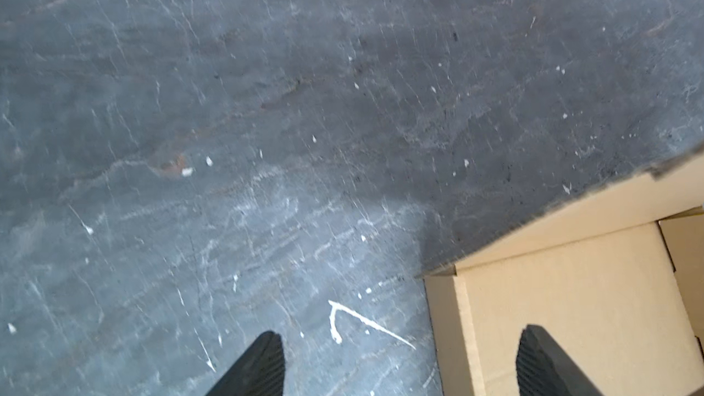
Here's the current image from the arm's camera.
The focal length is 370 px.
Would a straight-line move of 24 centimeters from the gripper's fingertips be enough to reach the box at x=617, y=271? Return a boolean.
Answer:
false
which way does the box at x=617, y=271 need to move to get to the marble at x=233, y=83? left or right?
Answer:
left
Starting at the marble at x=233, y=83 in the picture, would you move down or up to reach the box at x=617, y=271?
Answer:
down
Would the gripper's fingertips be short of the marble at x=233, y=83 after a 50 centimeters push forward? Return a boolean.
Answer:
false
